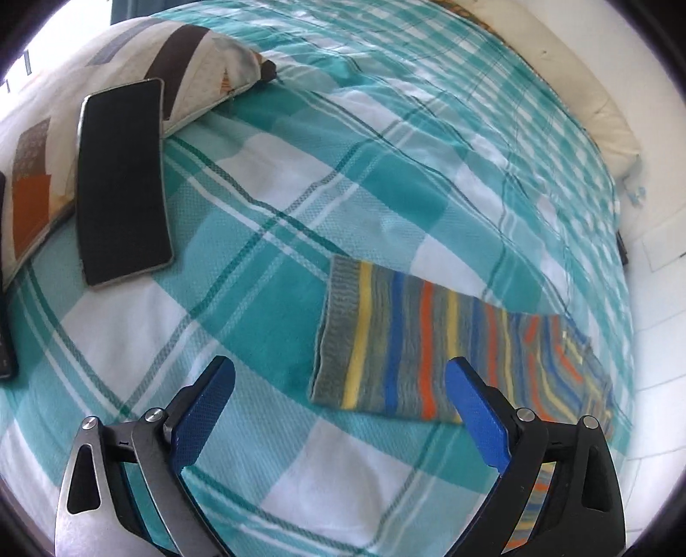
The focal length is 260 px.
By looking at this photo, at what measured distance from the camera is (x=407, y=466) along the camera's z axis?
0.467 ft

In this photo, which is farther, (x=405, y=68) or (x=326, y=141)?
(x=405, y=68)

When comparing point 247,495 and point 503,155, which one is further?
point 503,155

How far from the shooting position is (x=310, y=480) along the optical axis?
0.404 feet

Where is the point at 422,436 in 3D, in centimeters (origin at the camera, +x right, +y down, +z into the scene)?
(5.7, 10.4, 15.4)

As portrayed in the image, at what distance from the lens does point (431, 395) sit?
163 millimetres

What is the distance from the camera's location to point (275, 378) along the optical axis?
14.2 cm

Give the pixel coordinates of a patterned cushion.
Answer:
(189, 64)

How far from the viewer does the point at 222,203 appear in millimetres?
169

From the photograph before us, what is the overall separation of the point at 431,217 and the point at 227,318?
187 mm

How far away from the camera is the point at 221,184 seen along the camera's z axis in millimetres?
175

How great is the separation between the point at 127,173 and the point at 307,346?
0.174 metres

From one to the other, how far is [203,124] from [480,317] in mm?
304

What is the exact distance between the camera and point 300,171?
0.199 metres

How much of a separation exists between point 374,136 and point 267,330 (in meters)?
0.219

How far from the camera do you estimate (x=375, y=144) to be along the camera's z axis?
23.6 cm

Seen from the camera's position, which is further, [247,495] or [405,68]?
[405,68]

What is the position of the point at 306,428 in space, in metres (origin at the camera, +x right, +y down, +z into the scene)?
(-0.019, 0.083, 0.136)

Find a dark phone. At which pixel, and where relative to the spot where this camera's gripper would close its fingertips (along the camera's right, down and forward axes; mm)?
[122,180], offset (-150, -107, -4)
